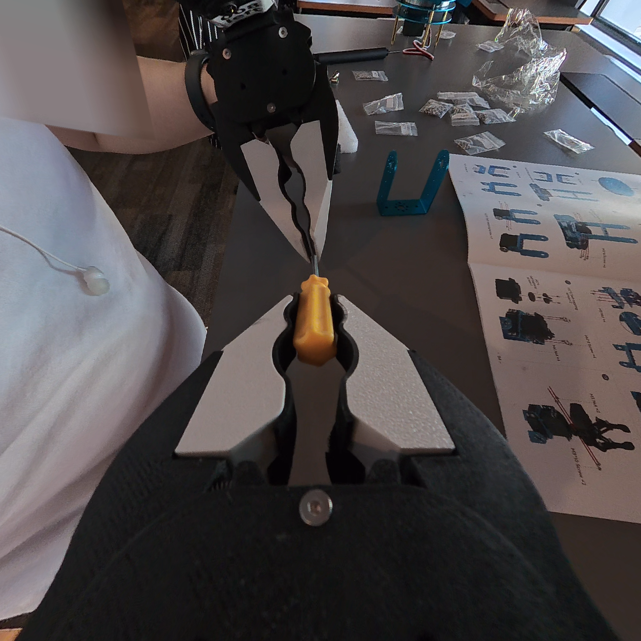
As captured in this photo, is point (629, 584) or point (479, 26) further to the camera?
point (479, 26)

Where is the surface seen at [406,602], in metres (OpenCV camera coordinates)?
(0.013, 0.042, 0.040)

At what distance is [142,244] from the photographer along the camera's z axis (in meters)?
1.699

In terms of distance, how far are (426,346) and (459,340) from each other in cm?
3.1

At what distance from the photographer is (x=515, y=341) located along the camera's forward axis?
23.4 cm

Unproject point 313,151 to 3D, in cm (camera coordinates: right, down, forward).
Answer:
(-0.5, -12.7, 20.2)

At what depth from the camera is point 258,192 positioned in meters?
0.213

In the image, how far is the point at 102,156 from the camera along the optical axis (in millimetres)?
2129

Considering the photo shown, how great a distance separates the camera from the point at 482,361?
0.224m

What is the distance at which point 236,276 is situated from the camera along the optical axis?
25.5 cm

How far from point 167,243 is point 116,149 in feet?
5.171

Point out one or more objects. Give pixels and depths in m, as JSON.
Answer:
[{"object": "orange-handled screwdriver", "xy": [313, 333], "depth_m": 0.099}, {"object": "blue U-shaped bracket", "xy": [402, 204], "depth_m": 0.314}]

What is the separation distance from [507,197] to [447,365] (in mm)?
245

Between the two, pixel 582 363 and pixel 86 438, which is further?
pixel 582 363

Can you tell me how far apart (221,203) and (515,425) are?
2.128 meters

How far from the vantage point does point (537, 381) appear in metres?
0.217

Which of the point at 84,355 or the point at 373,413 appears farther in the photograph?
the point at 84,355

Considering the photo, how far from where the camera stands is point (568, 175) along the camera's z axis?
0.365 m
